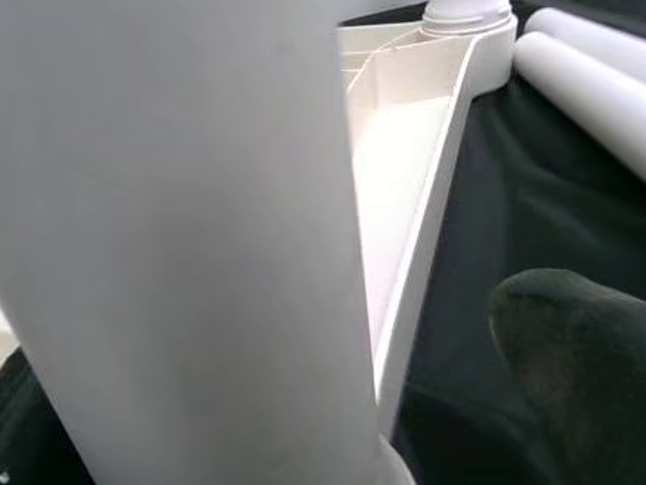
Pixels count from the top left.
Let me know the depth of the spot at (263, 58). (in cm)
The distance between the lens and the spot at (263, 58) is 7.3 centimeters.
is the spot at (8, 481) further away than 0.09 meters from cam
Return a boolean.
false
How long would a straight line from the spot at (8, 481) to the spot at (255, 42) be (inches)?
The 3D distance between the spot at (8, 481) and the spot at (255, 42) comes to 2.2 inches.
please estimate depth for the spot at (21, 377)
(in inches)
The estimated depth of the spot at (21, 377) from the camera is 2.5 inches.
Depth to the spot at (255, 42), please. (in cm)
In this image, the depth of the spot at (255, 42) is roughly 7.3 centimeters.
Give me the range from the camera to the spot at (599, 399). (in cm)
The distance from the camera to the spot at (599, 399) is 7.3 centimeters.
